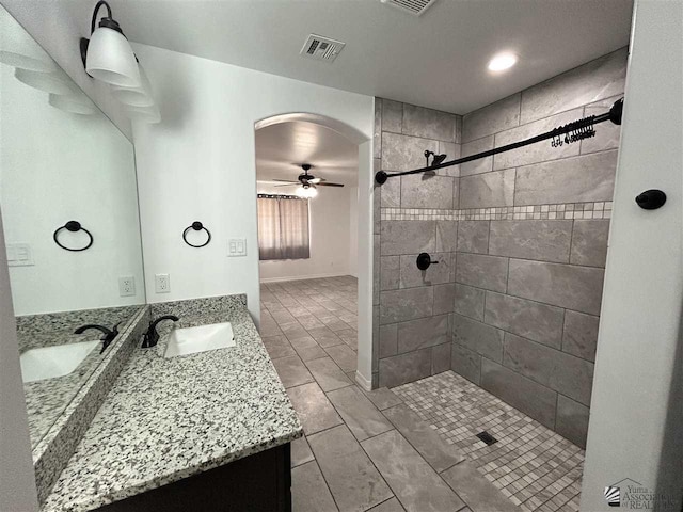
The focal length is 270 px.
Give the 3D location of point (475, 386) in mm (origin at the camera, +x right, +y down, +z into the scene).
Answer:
(1191, 1162, 2389)

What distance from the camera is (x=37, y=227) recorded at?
2.49 ft

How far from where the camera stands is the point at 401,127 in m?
2.19

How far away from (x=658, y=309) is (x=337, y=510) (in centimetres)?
151

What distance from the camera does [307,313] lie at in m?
4.27

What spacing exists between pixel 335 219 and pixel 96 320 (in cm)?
630

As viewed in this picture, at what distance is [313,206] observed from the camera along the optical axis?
6.84 meters

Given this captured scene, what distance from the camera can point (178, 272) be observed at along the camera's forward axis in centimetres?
164

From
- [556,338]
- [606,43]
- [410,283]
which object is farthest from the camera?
[410,283]

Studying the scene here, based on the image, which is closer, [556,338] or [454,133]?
[556,338]

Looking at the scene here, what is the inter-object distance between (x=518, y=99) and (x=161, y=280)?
272 cm

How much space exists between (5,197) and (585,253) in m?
2.51

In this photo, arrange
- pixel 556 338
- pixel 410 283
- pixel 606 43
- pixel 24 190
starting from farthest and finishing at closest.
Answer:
pixel 410 283
pixel 556 338
pixel 606 43
pixel 24 190

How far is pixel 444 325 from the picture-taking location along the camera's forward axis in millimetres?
2535

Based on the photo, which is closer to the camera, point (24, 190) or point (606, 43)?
point (24, 190)

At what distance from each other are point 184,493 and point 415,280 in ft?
6.54

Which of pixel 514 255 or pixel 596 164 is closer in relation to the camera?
pixel 596 164

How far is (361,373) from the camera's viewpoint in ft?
7.79

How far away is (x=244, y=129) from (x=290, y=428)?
167 cm

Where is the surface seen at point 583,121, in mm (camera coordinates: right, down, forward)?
(1011, -564, 1123)

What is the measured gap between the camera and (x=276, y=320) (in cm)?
394

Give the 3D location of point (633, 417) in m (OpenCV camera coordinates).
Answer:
(0.75, 0.41, 0.69)

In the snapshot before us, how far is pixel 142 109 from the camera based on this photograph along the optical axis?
4.24 feet
